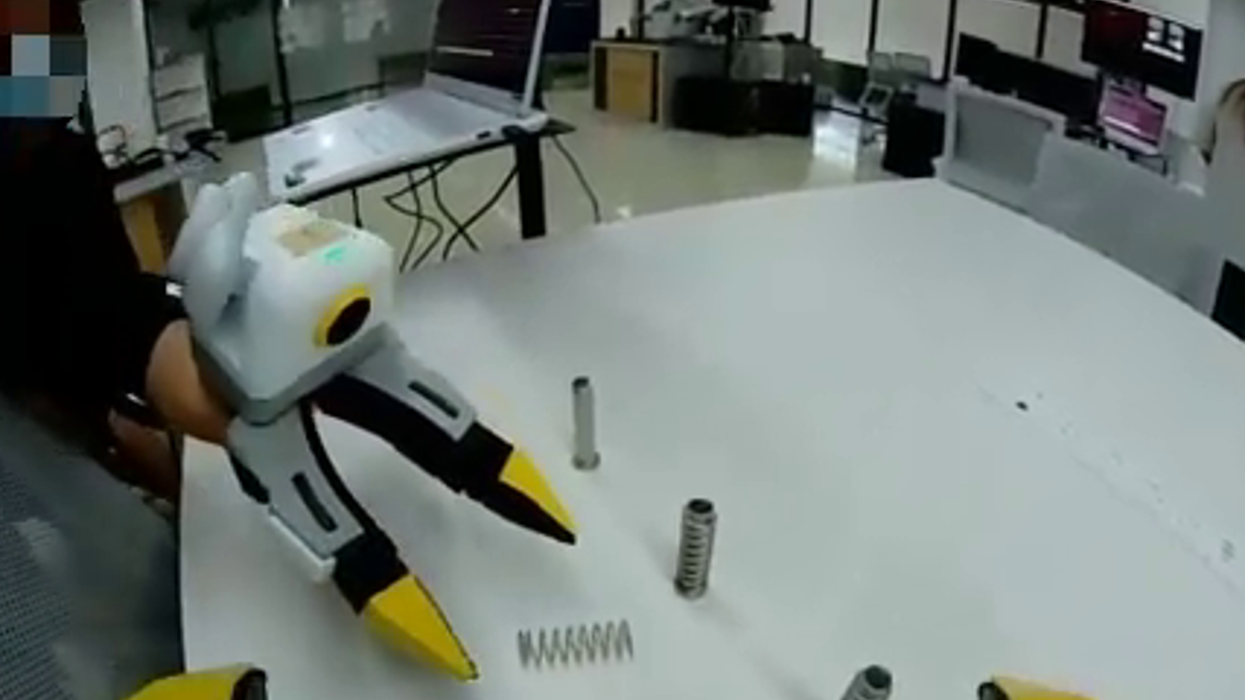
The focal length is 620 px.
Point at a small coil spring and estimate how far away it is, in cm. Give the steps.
Position in the image: (558, 646)
Edge pixels: (520, 648), (631, 640)
Size in the image = √((631 − 520)² + (648 − 640)²) = 111 px
Actual size ≈ 5.1 cm
Distance from the camera = focal length × actual size ÷ size in the image = 620 × 5.1 ÷ 111 = 28.5 cm
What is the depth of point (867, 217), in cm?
76.5
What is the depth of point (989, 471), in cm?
36.0
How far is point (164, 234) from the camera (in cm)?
154.3
